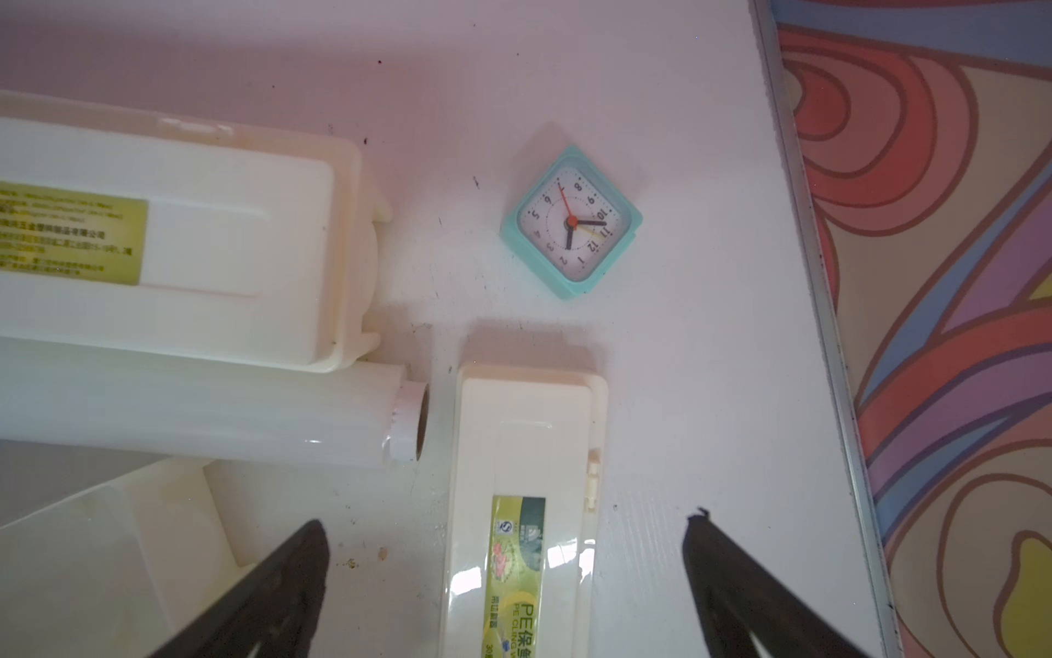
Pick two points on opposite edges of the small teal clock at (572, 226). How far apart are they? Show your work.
Physical span ≈ 6.0 cm
Edge pixels: (532, 188), (612, 264)
Span in the image = sqrt((612 - 532)^2 + (264 - 188)^2) = 110 px
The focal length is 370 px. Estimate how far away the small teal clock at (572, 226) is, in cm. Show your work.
Distance from the camera = focal length * physical span / span in the image = 370 * 6.0 / 110 = 20.2 cm
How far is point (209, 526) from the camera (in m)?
0.210
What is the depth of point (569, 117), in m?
0.240
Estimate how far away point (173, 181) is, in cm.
13.8
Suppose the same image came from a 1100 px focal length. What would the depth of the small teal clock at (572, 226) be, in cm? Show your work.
Distance from the camera = focal length * physical span / span in the image = 1100 * 6.0 / 110 = 60.0 cm
